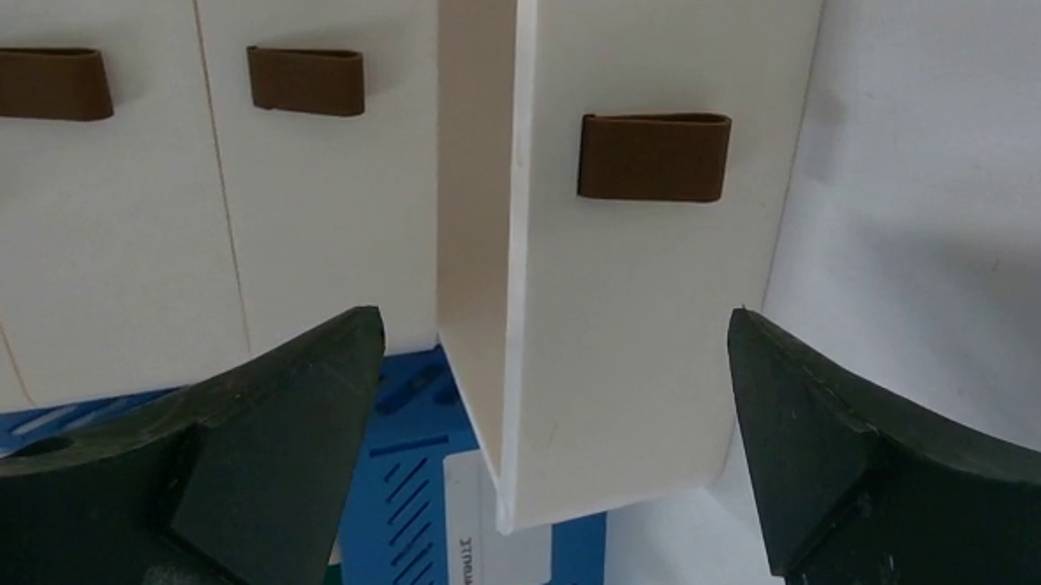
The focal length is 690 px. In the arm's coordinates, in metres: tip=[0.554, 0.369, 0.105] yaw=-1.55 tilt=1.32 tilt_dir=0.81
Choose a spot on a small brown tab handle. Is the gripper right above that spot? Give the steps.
Small brown tab handle: at (44, 81)
Where the gripper would land: (847, 299)
Offset right in the image ≈ -0.118 m
Offset up in the image ≈ 0.058 m
Image right, in the arm's axes = (cos(yaw), sin(yaw)) = (cos(-1.55), sin(-1.55)) = (0.021, -1.000)
Image up, in the arm's axes = (-sin(yaw), cos(yaw)) = (1.000, 0.021)
Move = offset right × image right + offset up × image up = -0.118 × (0.021, -1.000) + 0.058 × (1.000, 0.021) = (0.056, 0.119) m
Target = tip + move = (0.554, 0.369) + (0.056, 0.119) = (0.610, 0.488) m
Length of the move = √(0.056² + 0.119²) = 0.132 m
Lined up (within 0.02 m)? 0.132 ≥ 0.02, so no
